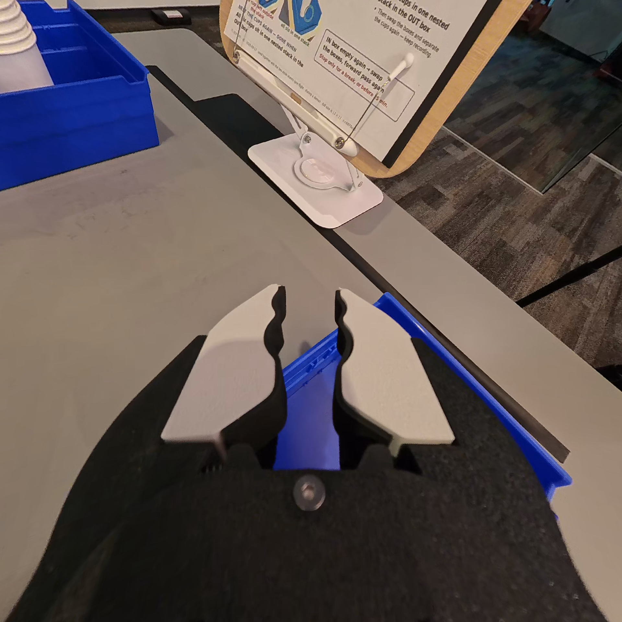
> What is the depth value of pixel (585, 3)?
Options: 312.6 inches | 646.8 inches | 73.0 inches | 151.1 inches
151.1 inches
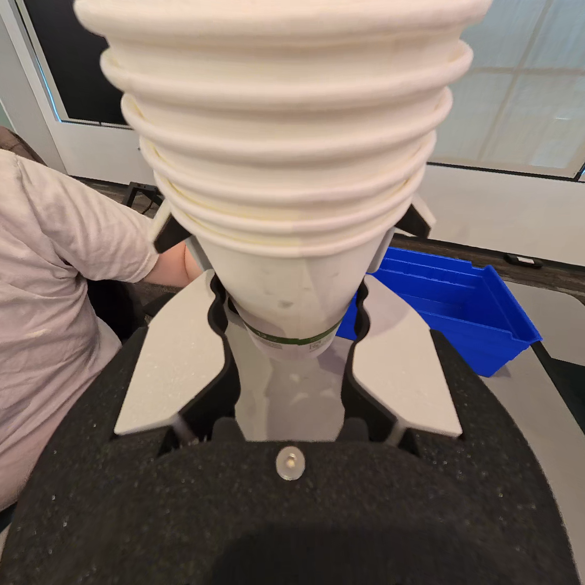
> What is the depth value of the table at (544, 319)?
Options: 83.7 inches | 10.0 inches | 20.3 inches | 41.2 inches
20.3 inches
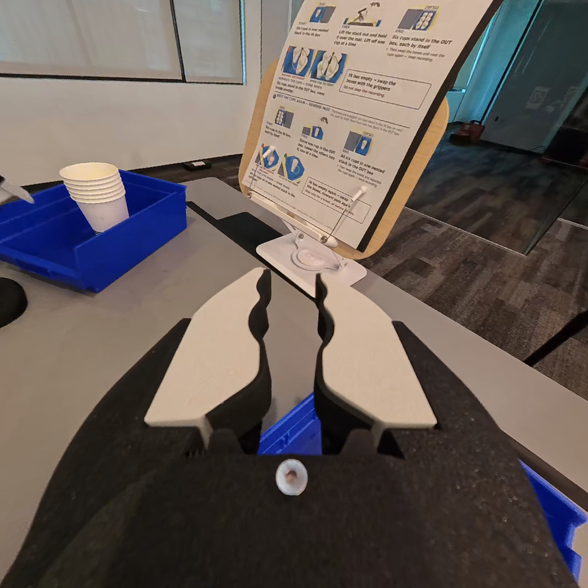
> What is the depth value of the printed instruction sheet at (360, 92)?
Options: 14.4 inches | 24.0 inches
14.4 inches
